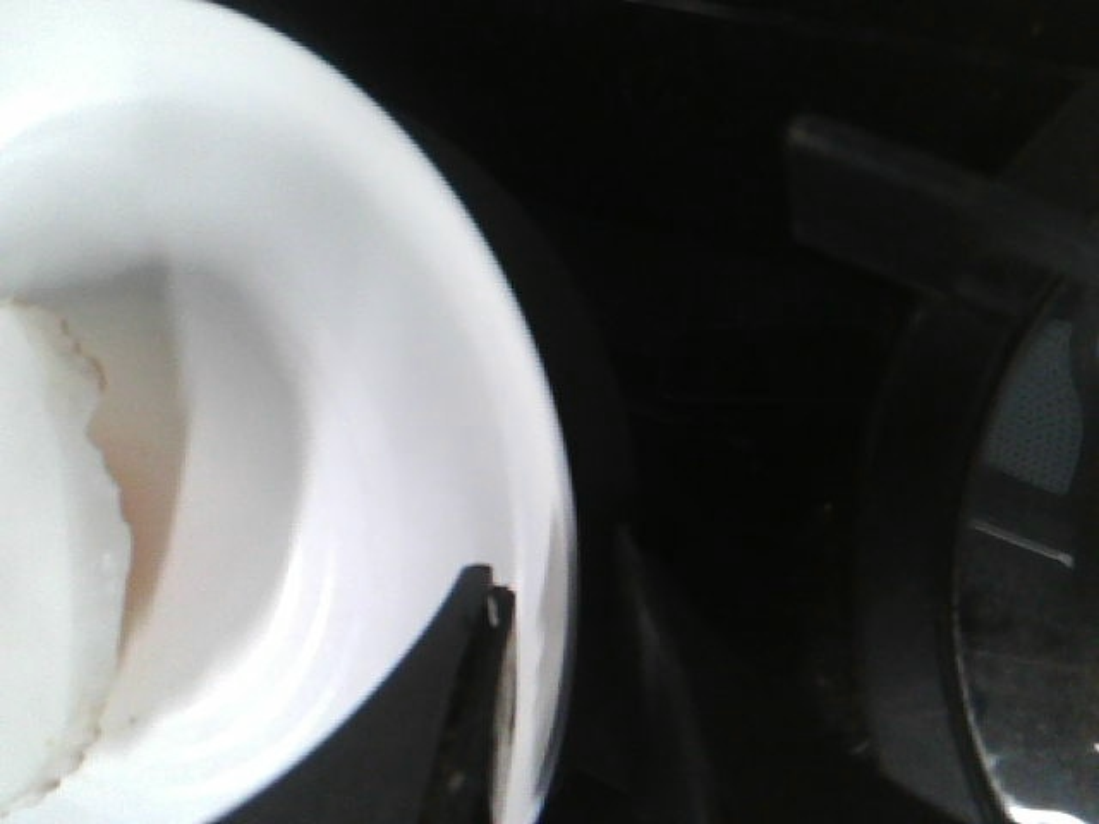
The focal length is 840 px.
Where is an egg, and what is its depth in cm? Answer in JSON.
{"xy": [62, 527], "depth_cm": 14.0}
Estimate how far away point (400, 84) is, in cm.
15.4
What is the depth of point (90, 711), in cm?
14.1
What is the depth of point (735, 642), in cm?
13.7
